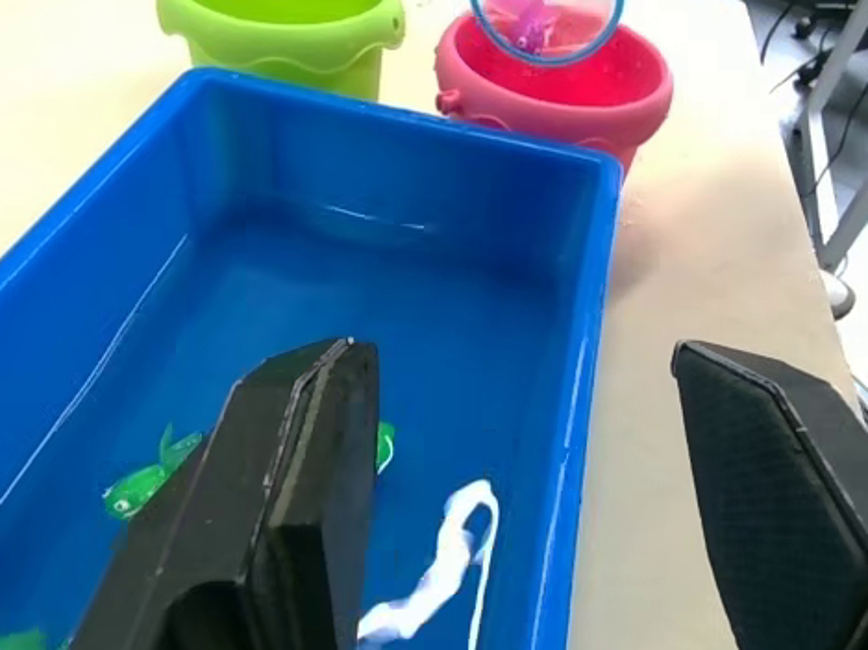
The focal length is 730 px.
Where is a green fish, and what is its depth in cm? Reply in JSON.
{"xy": [126, 495], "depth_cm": 23.2}
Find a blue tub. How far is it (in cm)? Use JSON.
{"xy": [258, 221], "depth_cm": 33.8}
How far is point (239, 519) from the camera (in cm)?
5.8
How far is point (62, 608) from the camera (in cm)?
20.6
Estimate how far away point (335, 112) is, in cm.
29.6
